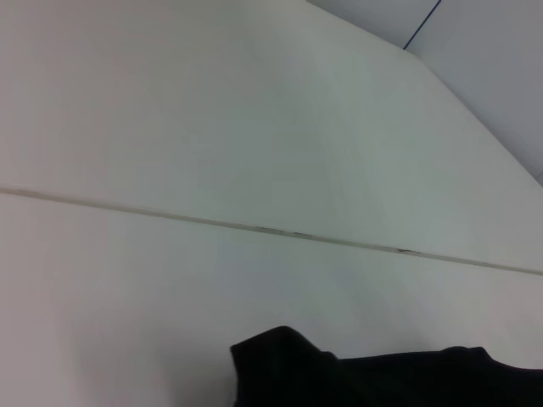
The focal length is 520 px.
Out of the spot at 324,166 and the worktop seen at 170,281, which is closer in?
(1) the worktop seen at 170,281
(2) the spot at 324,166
(1)
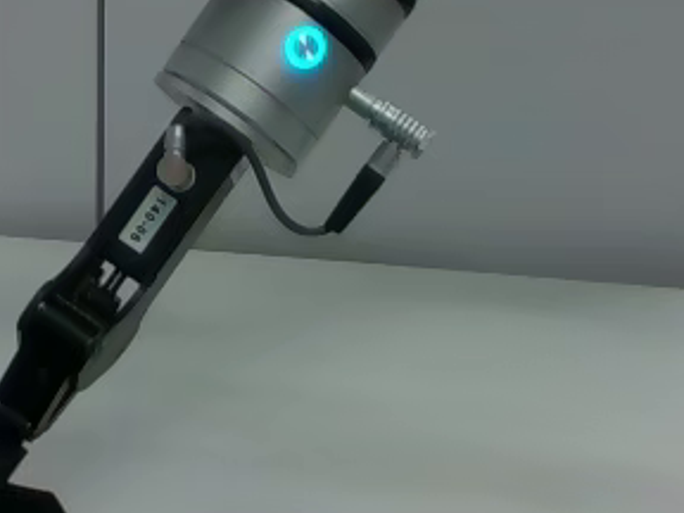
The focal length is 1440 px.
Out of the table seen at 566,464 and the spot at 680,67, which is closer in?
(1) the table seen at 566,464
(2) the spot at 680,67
(1)
